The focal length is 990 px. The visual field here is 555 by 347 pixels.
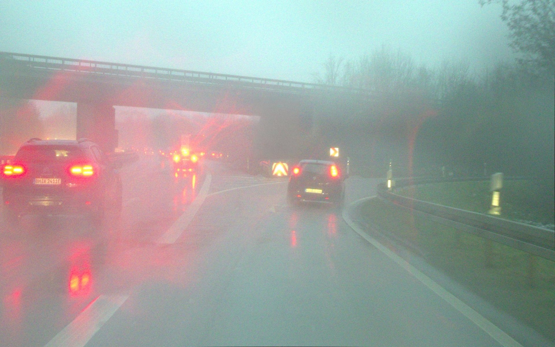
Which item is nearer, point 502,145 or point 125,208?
point 502,145

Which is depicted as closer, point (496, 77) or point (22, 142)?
point (496, 77)

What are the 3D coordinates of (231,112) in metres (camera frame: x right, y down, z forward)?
(-3.33, -4.31, 75.08)

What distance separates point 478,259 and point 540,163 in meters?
1.46

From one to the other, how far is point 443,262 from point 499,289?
1236 millimetres

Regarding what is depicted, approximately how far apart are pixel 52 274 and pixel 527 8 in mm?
22407

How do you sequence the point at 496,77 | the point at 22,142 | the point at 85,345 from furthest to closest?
1. the point at 22,142
2. the point at 496,77
3. the point at 85,345

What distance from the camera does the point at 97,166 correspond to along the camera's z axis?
17.4 metres

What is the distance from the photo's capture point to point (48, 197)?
17.2 m

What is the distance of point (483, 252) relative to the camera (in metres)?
14.8

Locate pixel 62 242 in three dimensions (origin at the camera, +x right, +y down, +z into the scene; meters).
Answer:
(-3.71, 1.25, 17.25)

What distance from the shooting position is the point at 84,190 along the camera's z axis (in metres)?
17.4

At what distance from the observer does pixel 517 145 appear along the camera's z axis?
41.6ft

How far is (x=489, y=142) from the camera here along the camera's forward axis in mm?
12749

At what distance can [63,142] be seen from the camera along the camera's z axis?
1730 centimetres

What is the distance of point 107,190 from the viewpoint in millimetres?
17416

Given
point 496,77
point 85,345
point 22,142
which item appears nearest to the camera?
point 85,345

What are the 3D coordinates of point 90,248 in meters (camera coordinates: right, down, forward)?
(-3.27, 1.39, 17.53)

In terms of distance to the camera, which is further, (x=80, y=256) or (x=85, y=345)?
(x=80, y=256)

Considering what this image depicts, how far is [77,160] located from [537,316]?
10.3 meters

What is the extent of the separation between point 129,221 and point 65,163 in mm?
1500

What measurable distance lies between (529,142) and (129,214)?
766cm

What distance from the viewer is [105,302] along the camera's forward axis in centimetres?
977
